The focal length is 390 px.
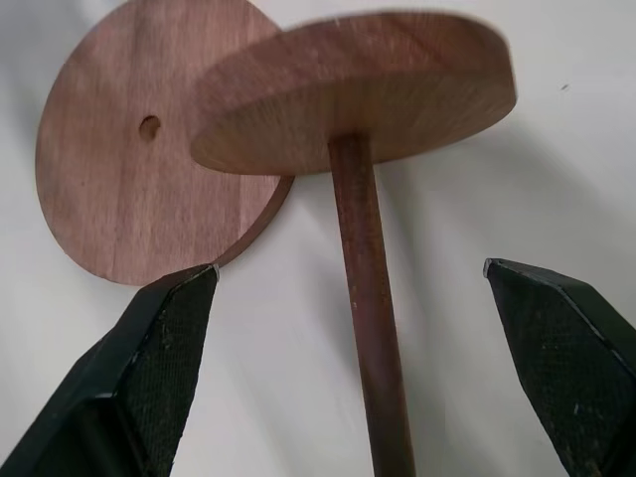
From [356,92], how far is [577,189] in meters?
0.098

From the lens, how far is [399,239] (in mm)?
153

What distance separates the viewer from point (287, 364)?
0.531ft

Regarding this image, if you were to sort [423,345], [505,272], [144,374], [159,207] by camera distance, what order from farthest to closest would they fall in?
1. [159,207]
2. [423,345]
3. [505,272]
4. [144,374]

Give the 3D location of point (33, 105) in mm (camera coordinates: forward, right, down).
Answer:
(220, -159, -76)

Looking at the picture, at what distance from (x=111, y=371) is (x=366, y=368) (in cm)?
7.2

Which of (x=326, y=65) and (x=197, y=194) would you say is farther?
(x=197, y=194)

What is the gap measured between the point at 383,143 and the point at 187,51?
4.45 inches

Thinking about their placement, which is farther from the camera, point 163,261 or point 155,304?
point 163,261

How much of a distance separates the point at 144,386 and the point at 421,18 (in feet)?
0.263

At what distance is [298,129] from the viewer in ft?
0.336

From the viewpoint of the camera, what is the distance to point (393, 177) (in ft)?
0.514

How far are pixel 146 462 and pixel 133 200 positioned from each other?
0.460 feet

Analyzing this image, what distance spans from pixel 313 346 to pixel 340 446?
0.040 metres

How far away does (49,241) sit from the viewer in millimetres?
204

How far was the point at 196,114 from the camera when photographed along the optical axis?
94mm

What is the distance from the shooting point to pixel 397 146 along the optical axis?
0.130m

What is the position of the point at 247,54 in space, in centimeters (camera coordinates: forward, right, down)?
(8.0, -1.3, -3.8)

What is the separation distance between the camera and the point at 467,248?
0.468 feet

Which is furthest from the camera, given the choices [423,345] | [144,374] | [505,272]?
[423,345]

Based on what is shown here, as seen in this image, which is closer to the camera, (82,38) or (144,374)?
(144,374)

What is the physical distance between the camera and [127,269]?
0.176 metres

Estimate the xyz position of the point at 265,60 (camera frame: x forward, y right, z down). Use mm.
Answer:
(79, -10, -36)
